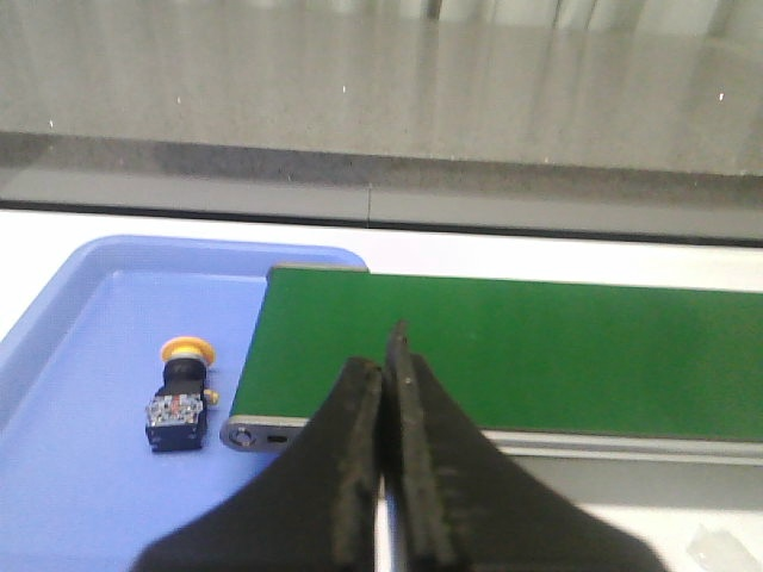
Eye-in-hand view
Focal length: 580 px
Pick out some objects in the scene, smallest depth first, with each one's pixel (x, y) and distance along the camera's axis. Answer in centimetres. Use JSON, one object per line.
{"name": "black and orange object", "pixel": [461, 504], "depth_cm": 6.4}
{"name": "blue tray", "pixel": [82, 487], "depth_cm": 36.4}
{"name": "black and orange object", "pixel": [177, 420], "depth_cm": 37.7}
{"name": "green board", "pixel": [515, 355], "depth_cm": 39.2}

